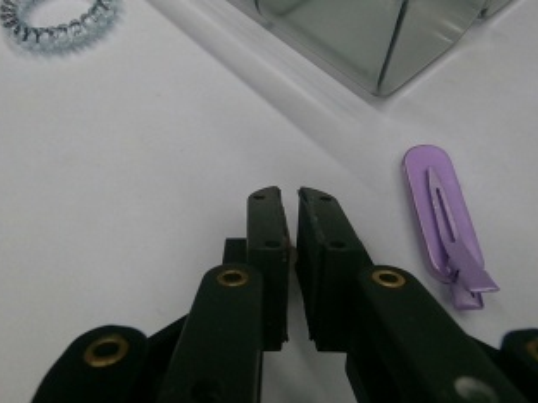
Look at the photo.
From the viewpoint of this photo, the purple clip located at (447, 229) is 0.11 m away.
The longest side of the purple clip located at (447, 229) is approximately 0.05 m.
